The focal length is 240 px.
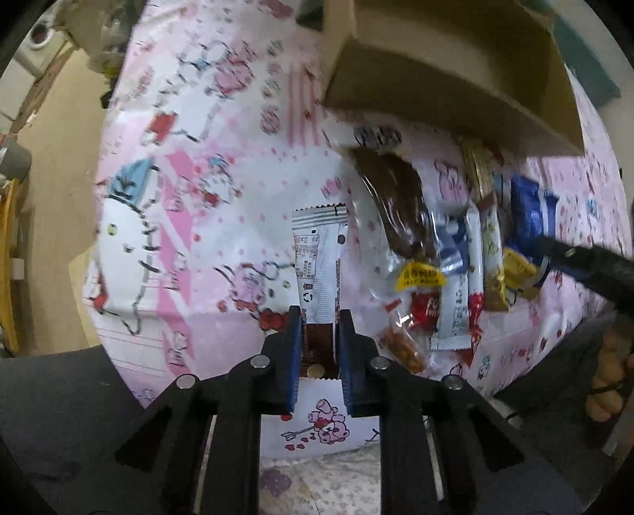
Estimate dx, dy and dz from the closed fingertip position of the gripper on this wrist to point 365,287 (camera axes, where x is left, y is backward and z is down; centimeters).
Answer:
(-3.3, -3.5, -1.2)

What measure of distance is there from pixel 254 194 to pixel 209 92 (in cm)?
11.2

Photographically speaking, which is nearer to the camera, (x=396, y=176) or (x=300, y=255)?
(x=300, y=255)

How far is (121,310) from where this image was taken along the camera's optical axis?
0.432 feet

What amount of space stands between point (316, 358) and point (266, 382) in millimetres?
39

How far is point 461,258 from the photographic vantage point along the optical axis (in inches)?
5.87

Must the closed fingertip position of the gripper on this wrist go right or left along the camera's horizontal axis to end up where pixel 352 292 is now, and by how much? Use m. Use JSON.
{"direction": "right", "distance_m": 0.023}

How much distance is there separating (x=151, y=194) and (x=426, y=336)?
23.1 cm

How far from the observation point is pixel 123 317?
0.13 meters

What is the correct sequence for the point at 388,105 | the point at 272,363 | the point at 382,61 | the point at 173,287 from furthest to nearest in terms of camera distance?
the point at 388,105, the point at 173,287, the point at 382,61, the point at 272,363

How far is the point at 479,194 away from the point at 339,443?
10.00 inches

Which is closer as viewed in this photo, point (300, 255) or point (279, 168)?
point (300, 255)

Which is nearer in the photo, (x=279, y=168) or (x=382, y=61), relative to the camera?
(x=382, y=61)

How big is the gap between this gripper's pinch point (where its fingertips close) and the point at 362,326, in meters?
0.04

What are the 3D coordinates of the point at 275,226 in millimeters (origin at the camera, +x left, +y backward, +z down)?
(29, -163, -19)

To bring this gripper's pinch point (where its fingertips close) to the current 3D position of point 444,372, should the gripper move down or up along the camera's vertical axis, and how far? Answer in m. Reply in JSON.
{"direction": "down", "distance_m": 0.062}

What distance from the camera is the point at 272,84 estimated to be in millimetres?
175

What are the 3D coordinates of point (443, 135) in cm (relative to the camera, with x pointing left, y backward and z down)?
(-12.6, -20.1, -11.9)

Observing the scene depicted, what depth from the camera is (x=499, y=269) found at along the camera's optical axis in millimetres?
154

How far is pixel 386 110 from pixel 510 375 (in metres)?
0.29

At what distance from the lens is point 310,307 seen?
0.10 meters

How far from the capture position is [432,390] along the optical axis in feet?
0.21

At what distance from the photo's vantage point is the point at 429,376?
0.531 feet

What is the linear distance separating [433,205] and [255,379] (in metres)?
0.18

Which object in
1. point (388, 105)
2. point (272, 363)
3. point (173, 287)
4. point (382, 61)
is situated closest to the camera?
point (272, 363)

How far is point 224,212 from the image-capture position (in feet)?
0.52

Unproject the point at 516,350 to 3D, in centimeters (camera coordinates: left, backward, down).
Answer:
(-21.0, -18.0, 10.2)
